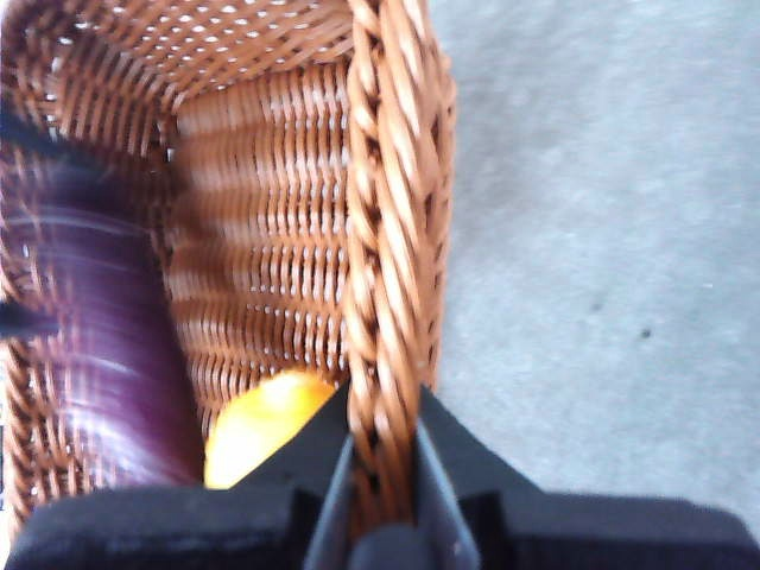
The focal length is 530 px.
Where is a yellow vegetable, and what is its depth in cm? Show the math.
Pixel: (263, 418)
Edge pixels: (205, 466), (316, 374)
Size in pixels = sqrt((316 - 205)**2 + (466 - 374)**2) = 144 px
Real size ~ 4.6 cm
Distance from the camera = focal length * real size / size in pixels = 530 * 4.6 / 144 = 16.9 cm
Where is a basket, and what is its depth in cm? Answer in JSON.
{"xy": [278, 133], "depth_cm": 20.6}
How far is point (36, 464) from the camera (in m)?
0.20
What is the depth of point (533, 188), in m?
0.29
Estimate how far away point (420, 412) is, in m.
0.11
